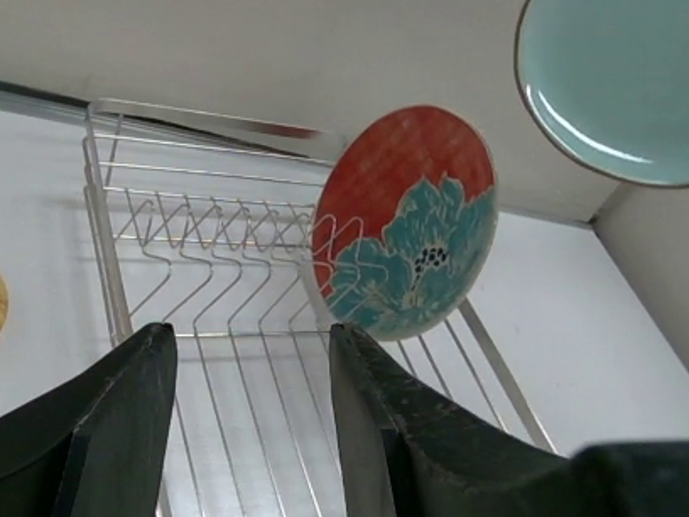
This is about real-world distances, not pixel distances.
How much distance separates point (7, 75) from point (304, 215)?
13.64 inches

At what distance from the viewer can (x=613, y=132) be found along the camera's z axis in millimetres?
463

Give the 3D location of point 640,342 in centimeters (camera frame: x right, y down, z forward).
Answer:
(38.4, 10.9, 90.2)

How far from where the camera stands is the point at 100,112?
69.7 centimetres

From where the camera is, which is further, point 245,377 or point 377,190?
point 377,190

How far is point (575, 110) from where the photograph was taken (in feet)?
1.519

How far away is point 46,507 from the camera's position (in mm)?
66

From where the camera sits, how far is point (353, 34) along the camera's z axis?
0.739 m

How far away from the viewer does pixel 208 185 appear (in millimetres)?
708

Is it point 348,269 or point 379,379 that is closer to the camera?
point 379,379

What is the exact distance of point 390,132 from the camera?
0.630 metres

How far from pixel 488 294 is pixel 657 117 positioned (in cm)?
37.5

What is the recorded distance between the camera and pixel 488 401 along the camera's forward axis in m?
0.666

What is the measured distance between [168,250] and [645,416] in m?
0.574

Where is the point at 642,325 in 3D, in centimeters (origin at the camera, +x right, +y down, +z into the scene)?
(40.1, 9.1, 93.7)

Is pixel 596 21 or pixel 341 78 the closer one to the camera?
pixel 596 21

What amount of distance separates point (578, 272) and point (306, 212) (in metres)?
0.423

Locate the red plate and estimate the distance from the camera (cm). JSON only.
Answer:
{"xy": [406, 220], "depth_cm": 59.8}
